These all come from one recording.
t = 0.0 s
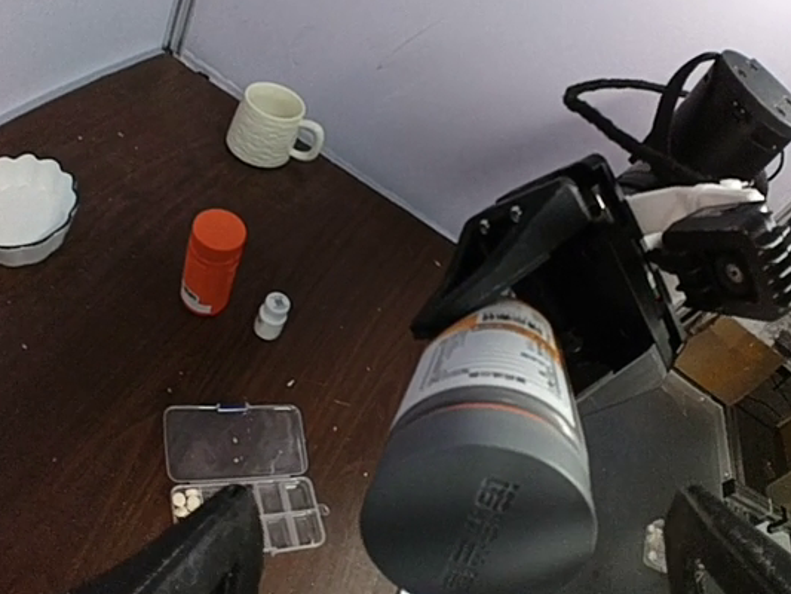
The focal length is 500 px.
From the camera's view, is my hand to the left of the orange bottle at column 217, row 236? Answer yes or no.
no
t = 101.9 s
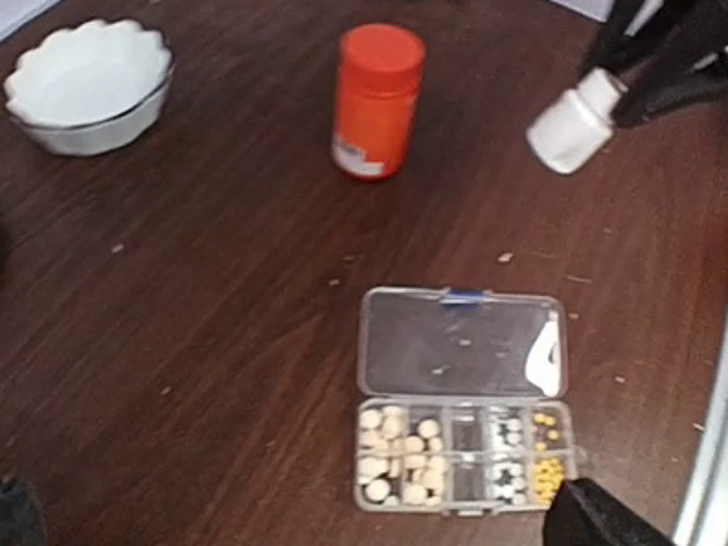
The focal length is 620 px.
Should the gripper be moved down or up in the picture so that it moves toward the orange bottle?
up
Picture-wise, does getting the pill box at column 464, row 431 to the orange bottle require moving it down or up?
up
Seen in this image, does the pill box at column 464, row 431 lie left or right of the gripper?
right
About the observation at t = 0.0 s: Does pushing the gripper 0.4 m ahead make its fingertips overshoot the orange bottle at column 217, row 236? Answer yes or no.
yes
